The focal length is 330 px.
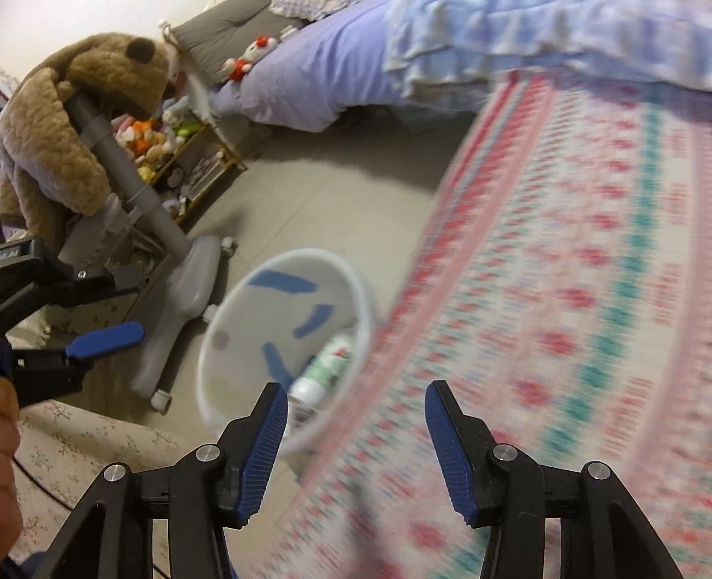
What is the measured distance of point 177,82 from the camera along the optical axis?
1.231 meters

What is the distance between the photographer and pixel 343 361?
0.356 metres

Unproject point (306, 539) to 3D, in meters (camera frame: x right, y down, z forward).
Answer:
(-0.030, 0.139, 0.155)

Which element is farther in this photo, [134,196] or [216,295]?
[216,295]

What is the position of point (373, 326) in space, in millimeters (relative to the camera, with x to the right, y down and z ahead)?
(10, 18, 226)

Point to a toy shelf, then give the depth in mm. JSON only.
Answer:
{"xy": [178, 147], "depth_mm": 1240}

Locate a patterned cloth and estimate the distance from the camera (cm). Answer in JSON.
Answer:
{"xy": [578, 312], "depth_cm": 14.7}

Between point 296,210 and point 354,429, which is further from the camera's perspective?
point 296,210

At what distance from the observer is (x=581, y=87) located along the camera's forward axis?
0.695 ft

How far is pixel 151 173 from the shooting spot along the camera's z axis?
1250 mm

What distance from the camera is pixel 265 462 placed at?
0.072 m

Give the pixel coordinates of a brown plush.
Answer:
(58, 134)

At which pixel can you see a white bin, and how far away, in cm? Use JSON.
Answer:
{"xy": [356, 285], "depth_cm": 24.9}

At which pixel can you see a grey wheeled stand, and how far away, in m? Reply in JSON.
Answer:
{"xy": [178, 303], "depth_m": 0.874}

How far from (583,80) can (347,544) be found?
411mm

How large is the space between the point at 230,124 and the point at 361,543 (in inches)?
70.16

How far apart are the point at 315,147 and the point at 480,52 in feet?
3.328

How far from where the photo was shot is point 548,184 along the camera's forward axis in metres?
0.193

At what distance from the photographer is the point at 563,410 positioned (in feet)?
0.422

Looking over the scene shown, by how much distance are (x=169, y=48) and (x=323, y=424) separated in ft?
5.757

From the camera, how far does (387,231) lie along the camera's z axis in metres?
0.734

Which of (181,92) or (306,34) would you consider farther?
(181,92)
